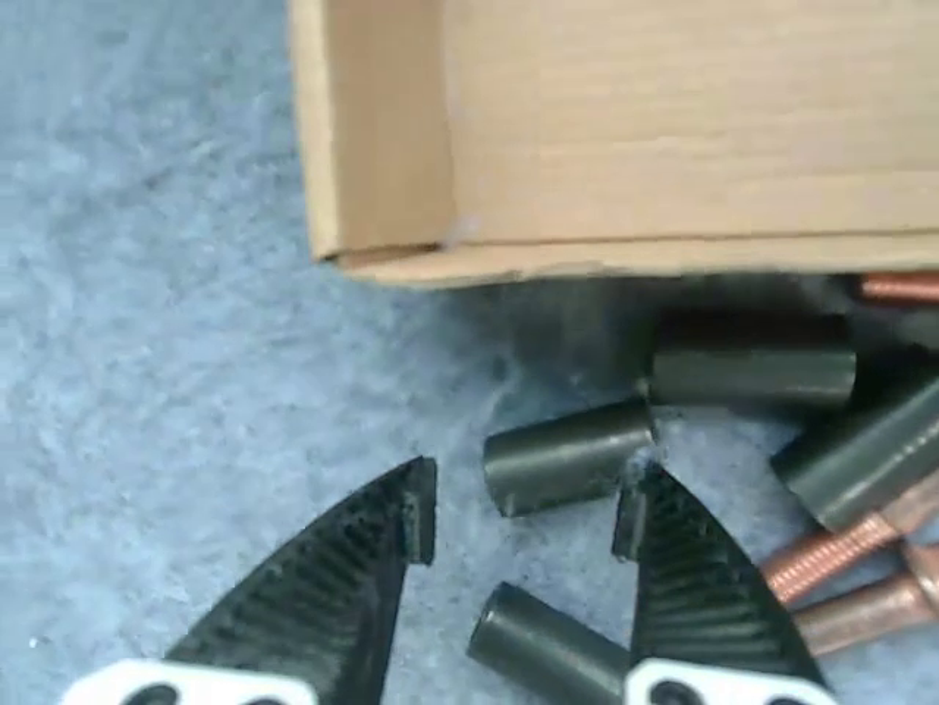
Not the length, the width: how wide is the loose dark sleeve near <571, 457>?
1.7 cm.
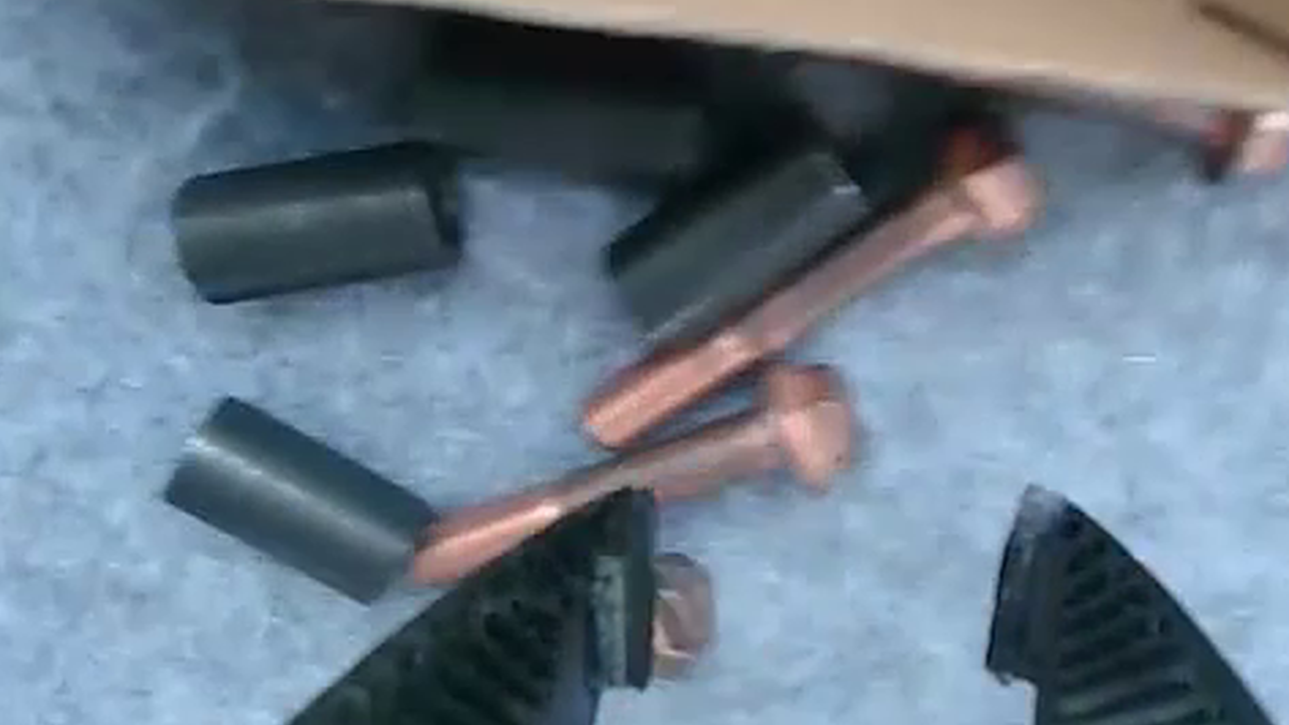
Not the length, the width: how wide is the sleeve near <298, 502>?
1.8 cm.
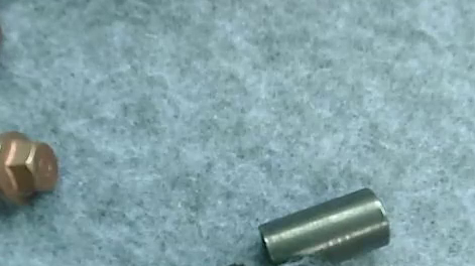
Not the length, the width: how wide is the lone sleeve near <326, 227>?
1.7 cm.
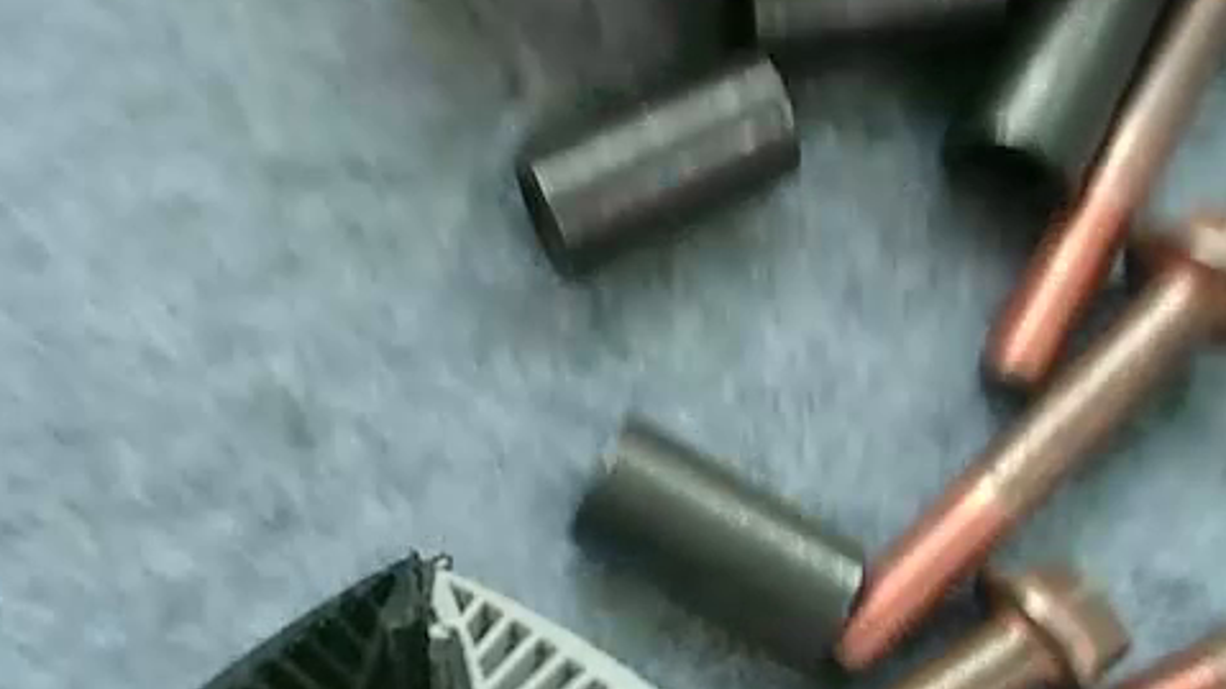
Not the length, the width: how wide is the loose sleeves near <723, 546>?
1.7 cm.
